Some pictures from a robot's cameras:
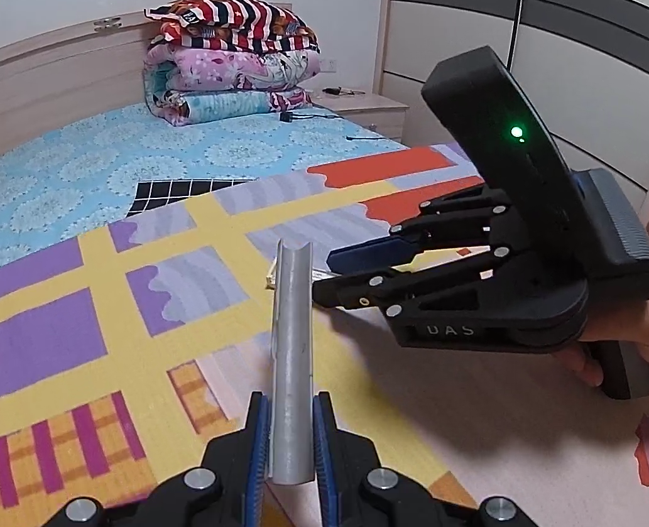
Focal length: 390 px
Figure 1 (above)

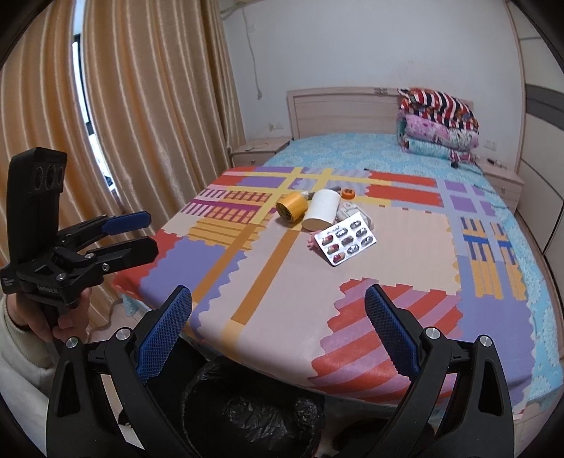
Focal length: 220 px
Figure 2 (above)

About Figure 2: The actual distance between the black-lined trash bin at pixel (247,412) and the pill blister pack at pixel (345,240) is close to 43.7 cm.
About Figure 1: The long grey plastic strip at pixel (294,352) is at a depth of 13.1 cm.
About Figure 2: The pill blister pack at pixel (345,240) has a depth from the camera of 33.3 cm.
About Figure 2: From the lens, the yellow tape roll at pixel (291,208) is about 38.7 cm away.
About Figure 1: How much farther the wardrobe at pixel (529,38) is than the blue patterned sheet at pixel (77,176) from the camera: 46.1 cm.
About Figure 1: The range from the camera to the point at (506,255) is 15.1 cm.
